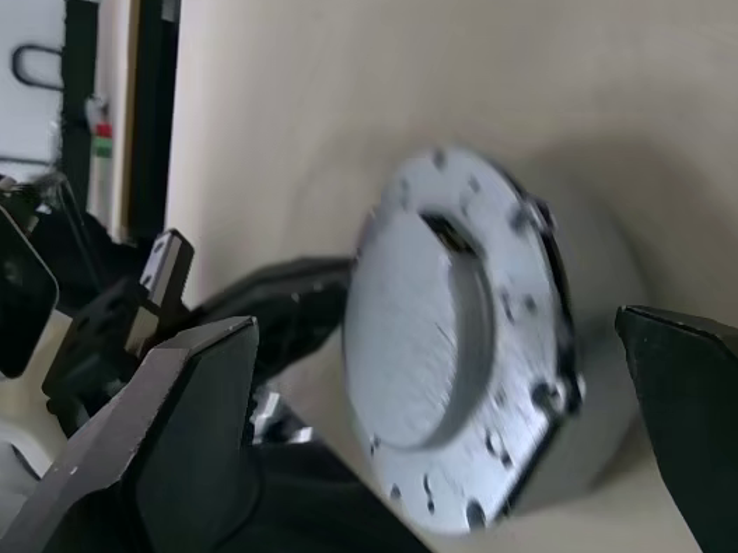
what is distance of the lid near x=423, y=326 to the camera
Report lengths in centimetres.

12.8 cm

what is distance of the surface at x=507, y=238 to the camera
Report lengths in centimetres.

11.1 cm

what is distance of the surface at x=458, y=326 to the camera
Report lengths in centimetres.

11.6 cm

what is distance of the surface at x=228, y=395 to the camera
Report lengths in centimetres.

8.5 cm

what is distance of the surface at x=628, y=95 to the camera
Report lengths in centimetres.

13.1 cm

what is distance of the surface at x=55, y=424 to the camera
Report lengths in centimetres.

18.1 cm

